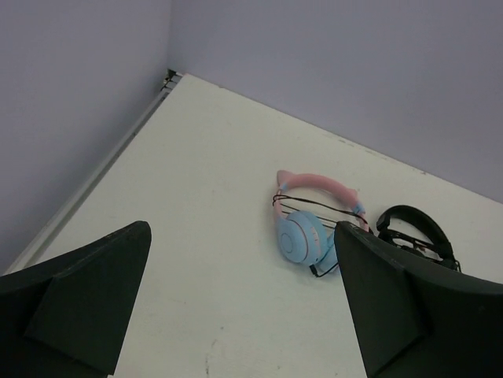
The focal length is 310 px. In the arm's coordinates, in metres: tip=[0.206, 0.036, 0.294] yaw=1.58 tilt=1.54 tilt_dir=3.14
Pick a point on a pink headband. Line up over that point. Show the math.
Pink headband: at (288, 180)
Where the gripper would land: (182, 349)
Error right in the image ≈ 0.160 m
Error up in the image ≈ 0.299 m
Image right, in the arm's axes = (cos(yaw), sin(yaw)) = (cos(1.58), sin(1.58)) = (-0.009, 1.000)
Image up, in the arm's axes = (-sin(yaw), cos(yaw)) = (-1.000, -0.009)
Move = error right × image right + error up × image up = 0.160 × (-0.009, 1.000) + 0.299 × (-1.000, -0.009) = (-0.300, 0.157) m
Target = tip + move = (0.206, 0.036) + (-0.300, 0.157) = (-0.094, 0.193) m
Distance to move = √((-0.300)² + 0.157²) = 0.339 m
Lined up before moving (within 0.02 m)? 0.339 ≥ 0.02, so no
